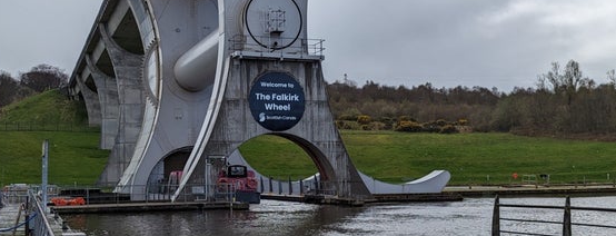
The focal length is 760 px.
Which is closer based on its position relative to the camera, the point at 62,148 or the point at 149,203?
the point at 149,203

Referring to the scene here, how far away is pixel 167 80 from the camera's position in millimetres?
46428

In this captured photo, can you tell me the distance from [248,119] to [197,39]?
1299 centimetres

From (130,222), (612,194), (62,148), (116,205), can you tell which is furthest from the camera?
(62,148)

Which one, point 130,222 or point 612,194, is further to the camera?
point 612,194

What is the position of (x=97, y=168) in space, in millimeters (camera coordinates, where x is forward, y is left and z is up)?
(70387, 19807, -4753)

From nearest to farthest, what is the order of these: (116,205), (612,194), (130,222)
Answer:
(130,222)
(116,205)
(612,194)

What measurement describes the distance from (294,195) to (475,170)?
35475 millimetres

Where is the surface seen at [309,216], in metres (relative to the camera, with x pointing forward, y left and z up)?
(28.94, -0.06, -3.77)

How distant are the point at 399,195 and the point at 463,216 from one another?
12.6 m

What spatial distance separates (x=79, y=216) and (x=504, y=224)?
54.0 feet

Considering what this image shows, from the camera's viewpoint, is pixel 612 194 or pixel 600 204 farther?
pixel 612 194

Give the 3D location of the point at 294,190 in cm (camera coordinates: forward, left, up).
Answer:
(5016, 93, -484)

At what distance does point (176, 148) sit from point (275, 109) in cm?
1217

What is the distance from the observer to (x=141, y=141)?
48.9m

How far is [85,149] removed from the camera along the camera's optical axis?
79.2m

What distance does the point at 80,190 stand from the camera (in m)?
50.6

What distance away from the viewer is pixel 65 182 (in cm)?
6276

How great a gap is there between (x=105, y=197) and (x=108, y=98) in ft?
116

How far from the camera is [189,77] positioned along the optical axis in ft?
146

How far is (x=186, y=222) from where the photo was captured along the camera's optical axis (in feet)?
86.9

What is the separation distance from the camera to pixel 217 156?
35.4m

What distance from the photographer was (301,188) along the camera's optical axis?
150ft
